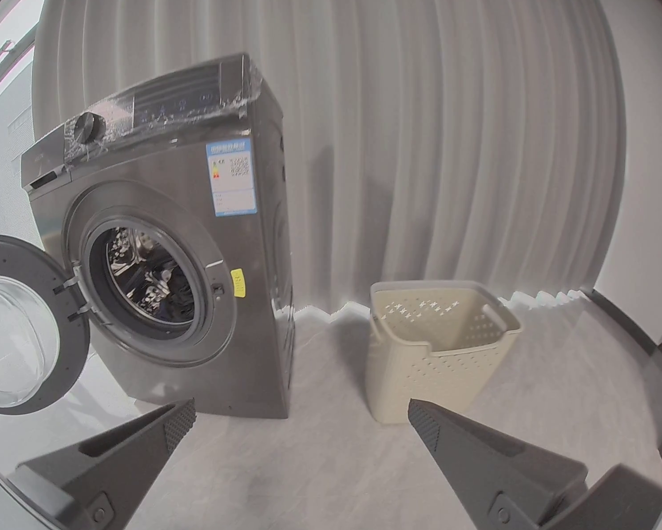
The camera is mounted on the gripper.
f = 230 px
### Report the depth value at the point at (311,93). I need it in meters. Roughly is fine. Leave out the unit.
0.72

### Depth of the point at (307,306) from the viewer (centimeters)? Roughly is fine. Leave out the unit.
108

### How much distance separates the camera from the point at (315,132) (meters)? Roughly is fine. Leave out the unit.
0.78

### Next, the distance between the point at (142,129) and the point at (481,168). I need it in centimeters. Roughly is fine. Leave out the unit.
111

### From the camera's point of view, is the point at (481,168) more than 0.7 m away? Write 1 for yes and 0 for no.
1

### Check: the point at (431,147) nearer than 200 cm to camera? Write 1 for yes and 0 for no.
1

